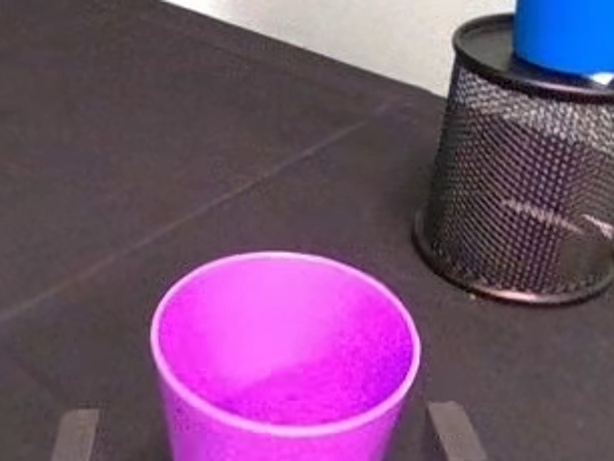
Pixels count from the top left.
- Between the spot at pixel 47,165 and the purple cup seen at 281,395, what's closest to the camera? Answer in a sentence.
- Of the spot at pixel 47,165 and the purple cup seen at 281,395, the lower depth value goes to the purple cup seen at 281,395.
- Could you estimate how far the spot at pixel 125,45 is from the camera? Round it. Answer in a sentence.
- The camera is separated from the spot at pixel 125,45 by 56 cm.
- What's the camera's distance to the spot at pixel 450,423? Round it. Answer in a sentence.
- The spot at pixel 450,423 sits 17 cm from the camera.
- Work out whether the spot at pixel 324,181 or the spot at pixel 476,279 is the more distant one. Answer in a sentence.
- Between the spot at pixel 324,181 and the spot at pixel 476,279, the object deeper in the scene is the spot at pixel 324,181.
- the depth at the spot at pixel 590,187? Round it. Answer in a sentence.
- The range from the camera to the spot at pixel 590,187 is 31 cm.
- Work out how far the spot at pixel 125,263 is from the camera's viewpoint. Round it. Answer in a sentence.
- The depth of the spot at pixel 125,263 is 34 cm.
